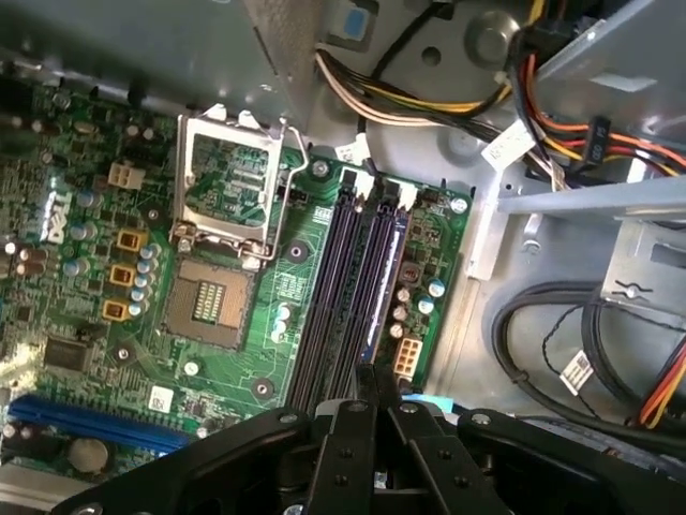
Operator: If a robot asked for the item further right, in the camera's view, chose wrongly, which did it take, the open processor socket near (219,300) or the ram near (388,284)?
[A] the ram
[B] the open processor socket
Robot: B
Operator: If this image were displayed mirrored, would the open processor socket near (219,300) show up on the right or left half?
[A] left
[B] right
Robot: B
